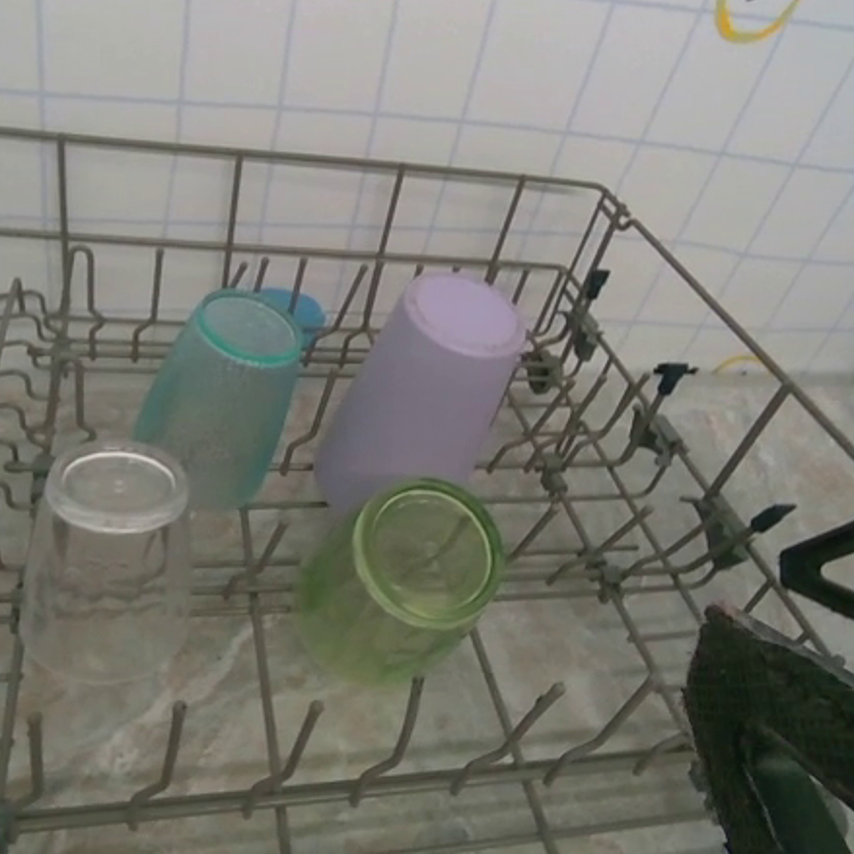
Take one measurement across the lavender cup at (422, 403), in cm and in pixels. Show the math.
True size: about 6.9 cm
Opposite edges: (361, 372), (486, 435)
Apparent size = sqrt((486 - 361)^2 + (435 - 372)^2) = 140 px
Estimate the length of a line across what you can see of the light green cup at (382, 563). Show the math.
True size: about 6.9 cm
Opposite edges: (344, 517), (453, 647)
Apparent size = sqrt((453 - 344)^2 + (647 - 517)^2) = 170 px
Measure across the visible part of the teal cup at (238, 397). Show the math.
True size: about 6.7 cm
Opposite edges: (160, 367), (287, 416)
Apparent size = sqrt((287 - 160)^2 + (416 - 367)^2) = 136 px
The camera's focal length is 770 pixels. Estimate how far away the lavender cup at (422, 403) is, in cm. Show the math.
Distance from the camera = focal length * true size / apparent size = 770 * 6.9 / 140 = 38.0 cm
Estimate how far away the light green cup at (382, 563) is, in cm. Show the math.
Distance from the camera = focal length * true size / apparent size = 770 * 6.9 / 170 = 31.3 cm
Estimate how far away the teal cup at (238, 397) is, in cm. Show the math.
Distance from the camera = focal length * true size / apparent size = 770 * 6.7 / 136 = 37.9 cm
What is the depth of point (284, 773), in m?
0.347
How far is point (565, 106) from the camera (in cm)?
52.1
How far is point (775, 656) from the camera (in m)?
0.079
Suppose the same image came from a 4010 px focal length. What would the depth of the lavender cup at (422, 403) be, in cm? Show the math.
Distance from the camera = focal length * true size / apparent size = 4010 * 6.9 / 140 = 197.6 cm
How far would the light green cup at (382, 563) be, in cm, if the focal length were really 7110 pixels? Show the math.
Distance from the camera = focal length * true size / apparent size = 7110 * 6.9 / 170 = 288.6 cm
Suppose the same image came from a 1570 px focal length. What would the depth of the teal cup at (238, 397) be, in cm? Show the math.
Distance from the camera = focal length * true size / apparent size = 1570 * 6.7 / 136 = 77.3 cm
